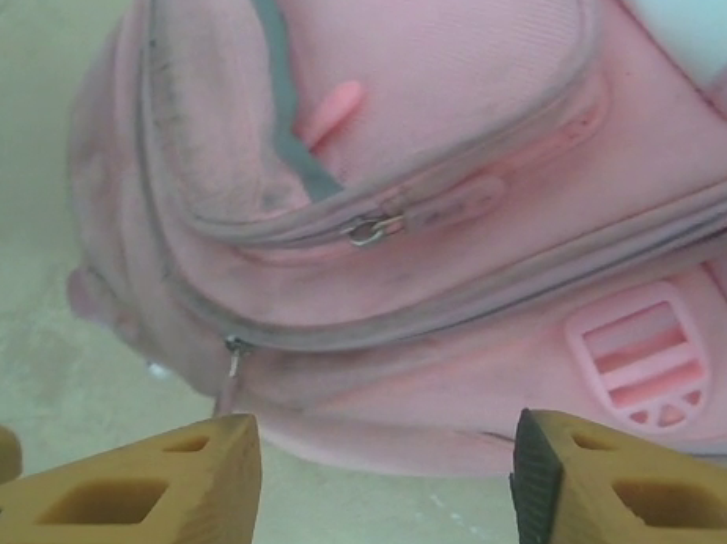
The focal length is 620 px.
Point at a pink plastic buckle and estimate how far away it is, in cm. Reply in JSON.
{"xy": [650, 395], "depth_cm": 17.0}
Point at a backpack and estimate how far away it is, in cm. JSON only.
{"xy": [542, 21], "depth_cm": 19.2}
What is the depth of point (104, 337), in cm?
35.5
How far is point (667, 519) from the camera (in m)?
0.07
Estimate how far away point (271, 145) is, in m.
0.23
